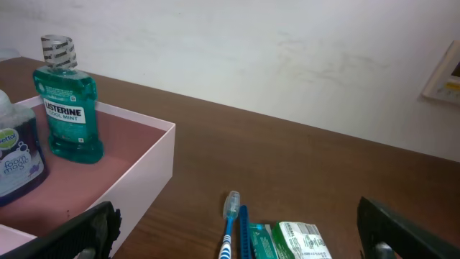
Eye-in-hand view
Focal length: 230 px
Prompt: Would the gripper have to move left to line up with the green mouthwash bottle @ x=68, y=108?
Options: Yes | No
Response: Yes

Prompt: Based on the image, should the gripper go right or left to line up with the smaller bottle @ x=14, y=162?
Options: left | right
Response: left

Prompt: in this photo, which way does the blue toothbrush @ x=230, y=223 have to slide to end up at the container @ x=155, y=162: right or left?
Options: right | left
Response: left

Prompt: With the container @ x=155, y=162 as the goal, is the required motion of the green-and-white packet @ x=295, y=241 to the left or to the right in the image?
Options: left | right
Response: left

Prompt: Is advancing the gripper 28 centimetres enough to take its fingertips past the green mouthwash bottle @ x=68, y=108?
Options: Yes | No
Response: Yes

